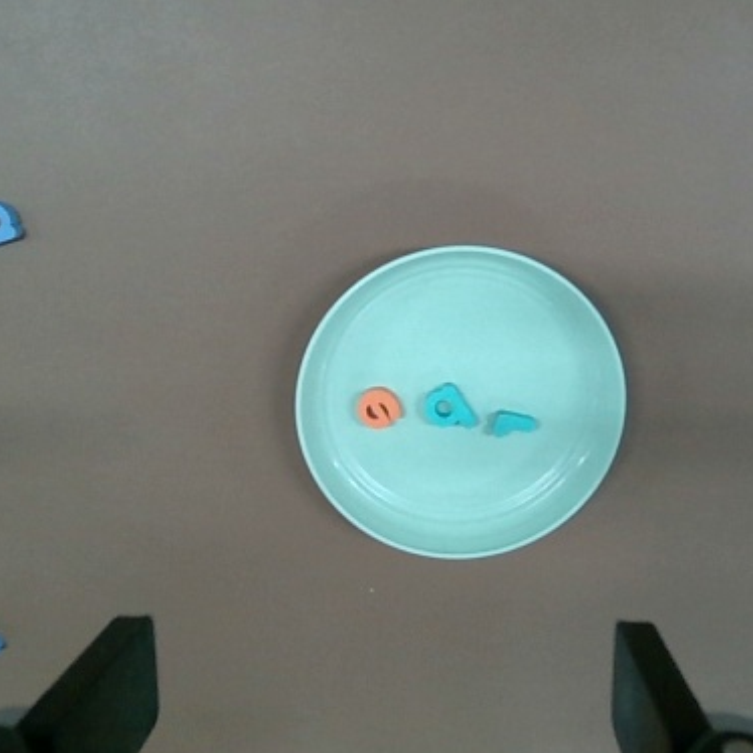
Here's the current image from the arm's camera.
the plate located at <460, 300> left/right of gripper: Right
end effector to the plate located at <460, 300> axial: 31.5 cm
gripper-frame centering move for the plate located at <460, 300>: 2.3 cm to the right; 5.6 cm up
